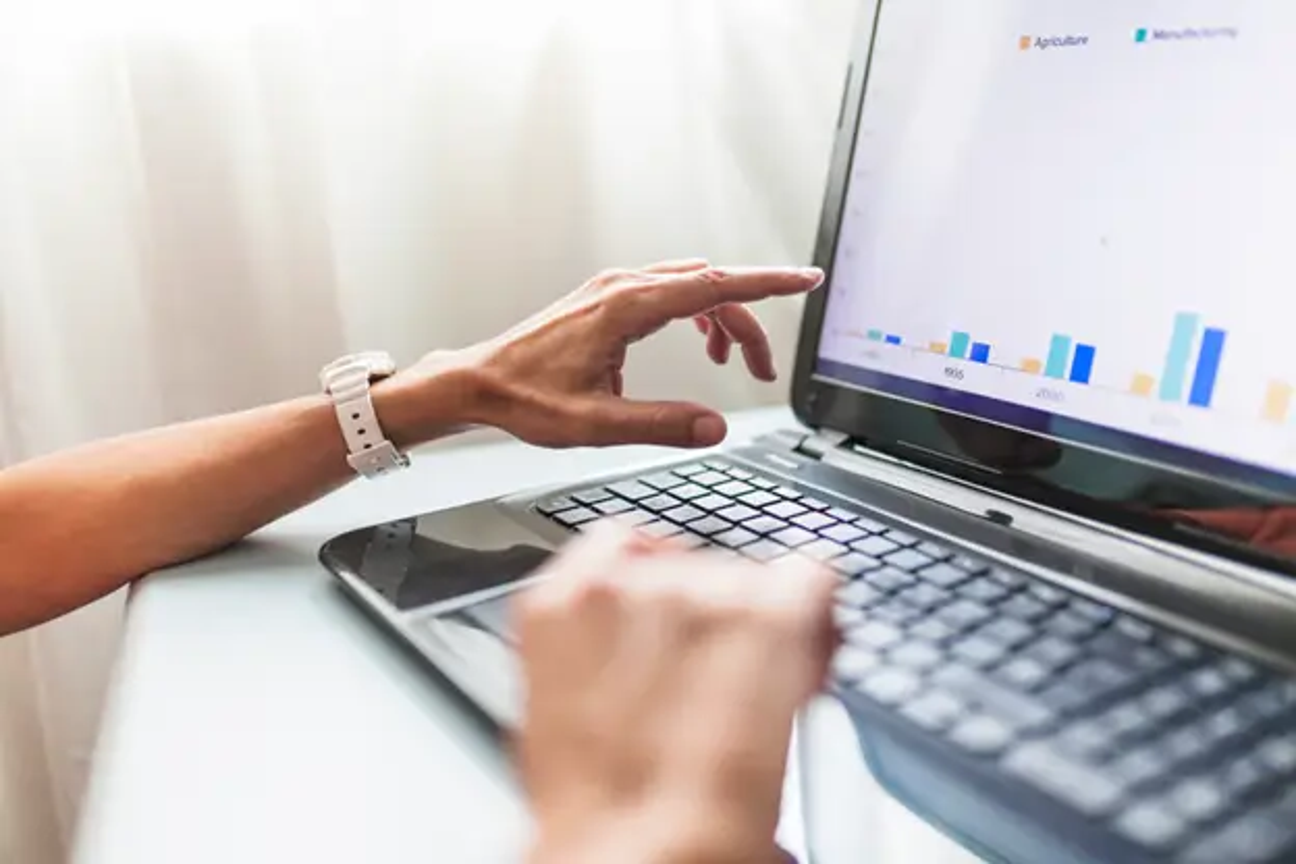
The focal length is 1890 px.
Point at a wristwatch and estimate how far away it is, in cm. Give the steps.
Position in the image: (362, 412)
Opposite edges: (349, 356), (376, 476)
Span in the image = sqrt((376 - 349)^2 + (476 - 356)^2) = 123 px
Actual span ≈ 5.4 cm
Depth = focal length * actual span / span in the image = 1890 * 5.4 / 123 = 83.0 cm
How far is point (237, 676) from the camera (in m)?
0.69
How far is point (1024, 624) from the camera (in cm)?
67.7
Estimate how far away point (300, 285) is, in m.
0.97
